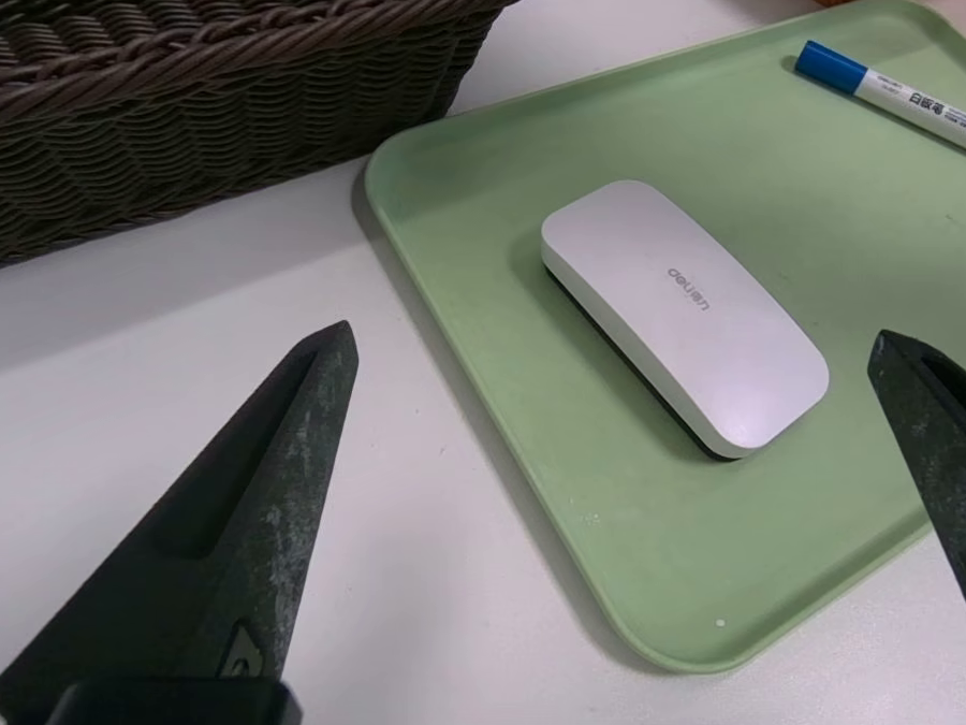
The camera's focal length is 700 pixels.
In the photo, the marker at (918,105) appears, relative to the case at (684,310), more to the right.
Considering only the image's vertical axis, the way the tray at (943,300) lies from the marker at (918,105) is down.
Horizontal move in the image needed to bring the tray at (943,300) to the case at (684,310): left.
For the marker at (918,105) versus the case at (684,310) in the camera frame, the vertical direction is up.
